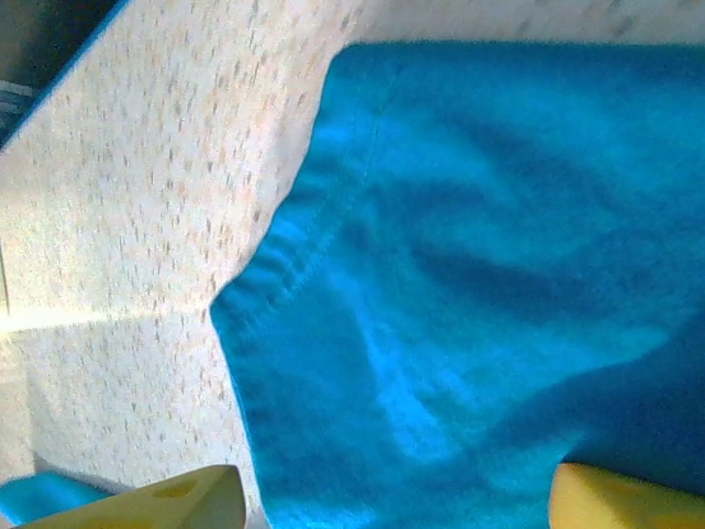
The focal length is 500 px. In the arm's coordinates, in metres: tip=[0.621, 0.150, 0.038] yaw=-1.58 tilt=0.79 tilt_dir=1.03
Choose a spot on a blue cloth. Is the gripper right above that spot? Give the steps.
Blue cloth: pixel (523, 267)
Where the gripper would land: (456, 458)
Gap right in the image ≈ 0.016 m
Gap up in the image ≈ 0.041 m
Image right, in the arm's axes = (cos(yaw), sin(yaw)) = (cos(-1.58), sin(-1.58)) = (-0.009, -1.000)
Image up, in the arm's axes = (-sin(yaw), cos(yaw)) = (1.000, -0.009)
Move = gap right × image right + gap up × image up = 0.016 × (-0.009, -1.000) + 0.041 × (1.000, -0.009) = (0.041, -0.016) m
Target = tip + move = (0.621, 0.150) + (0.041, -0.016) = (0.662, 0.134) m
Length of the move = √(0.041² + (-0.016)²) = 0.044 m
Lined up (within 0.02 m)? 0.044 ≥ 0.02, so no
